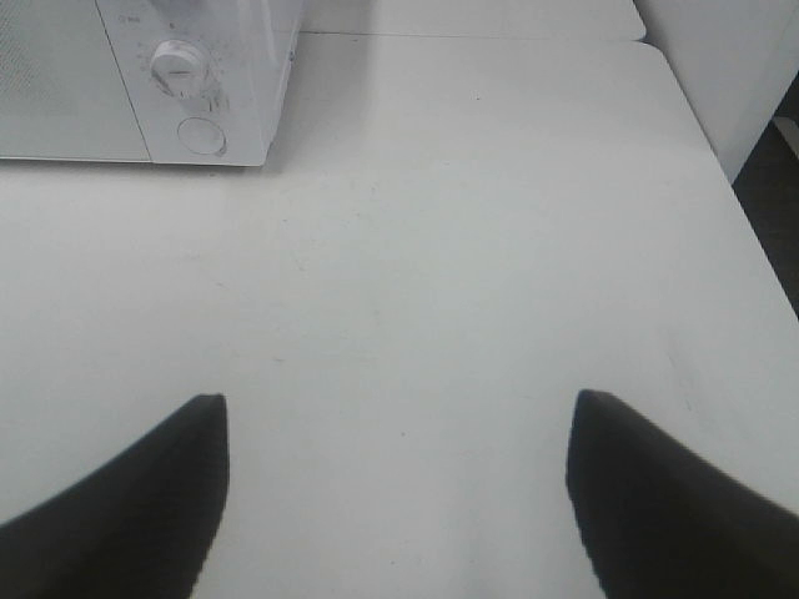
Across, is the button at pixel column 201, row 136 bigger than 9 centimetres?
no

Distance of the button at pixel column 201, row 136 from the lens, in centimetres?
49.3 centimetres, roughly.

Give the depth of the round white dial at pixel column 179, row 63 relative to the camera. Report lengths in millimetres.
Approximately 427 millimetres.

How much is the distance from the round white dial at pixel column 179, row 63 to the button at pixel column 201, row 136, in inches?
About 2.9 inches.

